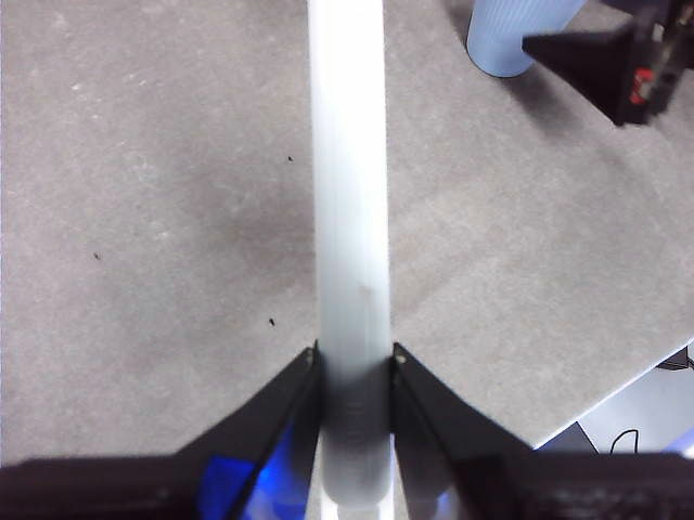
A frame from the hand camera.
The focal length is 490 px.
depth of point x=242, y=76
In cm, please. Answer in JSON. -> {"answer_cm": 38.2}
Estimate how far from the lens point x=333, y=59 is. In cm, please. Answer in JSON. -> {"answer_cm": 11.3}
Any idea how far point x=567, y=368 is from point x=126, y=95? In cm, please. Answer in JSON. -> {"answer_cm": 37.2}
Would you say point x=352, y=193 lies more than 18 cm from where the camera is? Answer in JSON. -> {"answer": false}
